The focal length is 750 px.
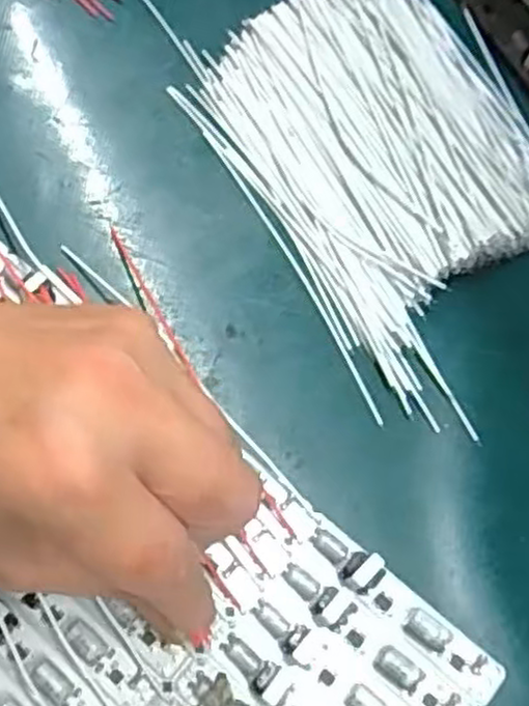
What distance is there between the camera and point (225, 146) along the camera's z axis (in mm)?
320

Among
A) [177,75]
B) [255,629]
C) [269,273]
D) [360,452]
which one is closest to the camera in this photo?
[255,629]

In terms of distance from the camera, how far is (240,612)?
245 millimetres

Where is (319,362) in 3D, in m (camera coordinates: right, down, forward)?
(0.019, 0.003, 0.286)

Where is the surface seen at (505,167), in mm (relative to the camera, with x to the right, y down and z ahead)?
(96, -76, 324)

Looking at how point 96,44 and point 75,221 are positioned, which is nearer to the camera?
point 75,221

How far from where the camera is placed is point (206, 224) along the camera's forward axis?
0.306 m

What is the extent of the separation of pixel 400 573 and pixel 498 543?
0.115ft

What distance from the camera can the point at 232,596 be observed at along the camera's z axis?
24.6 cm

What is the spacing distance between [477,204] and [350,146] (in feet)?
0.181

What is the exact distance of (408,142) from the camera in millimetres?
318

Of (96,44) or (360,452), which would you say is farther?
(96,44)

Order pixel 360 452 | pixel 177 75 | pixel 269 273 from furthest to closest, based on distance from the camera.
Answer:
1. pixel 177 75
2. pixel 269 273
3. pixel 360 452

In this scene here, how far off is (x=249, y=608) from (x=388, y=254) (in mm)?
141

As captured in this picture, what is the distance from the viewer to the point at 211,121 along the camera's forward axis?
0.324 m

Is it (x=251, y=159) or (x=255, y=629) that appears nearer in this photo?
(x=255, y=629)

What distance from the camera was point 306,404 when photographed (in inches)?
10.90

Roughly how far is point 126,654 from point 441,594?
10.4 cm

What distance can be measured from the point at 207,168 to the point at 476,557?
7.14 inches

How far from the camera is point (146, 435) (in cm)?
17.4

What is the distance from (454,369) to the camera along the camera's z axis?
294mm

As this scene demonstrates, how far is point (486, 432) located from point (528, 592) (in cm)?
5.5

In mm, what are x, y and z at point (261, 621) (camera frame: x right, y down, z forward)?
(-2, 85, 242)
